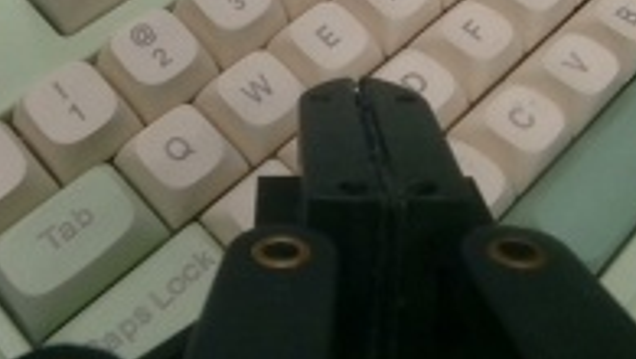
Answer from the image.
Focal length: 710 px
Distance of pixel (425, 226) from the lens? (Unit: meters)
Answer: Estimated at 0.076 meters.
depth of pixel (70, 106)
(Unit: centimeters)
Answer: I'd estimate 12.4 centimeters.
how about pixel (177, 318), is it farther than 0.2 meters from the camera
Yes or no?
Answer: No
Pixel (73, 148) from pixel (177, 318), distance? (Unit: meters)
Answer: I'd say 0.035 meters.
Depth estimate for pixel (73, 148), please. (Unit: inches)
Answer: I'd estimate 4.8 inches.
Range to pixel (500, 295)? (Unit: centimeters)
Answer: 6.4 centimeters from the camera.
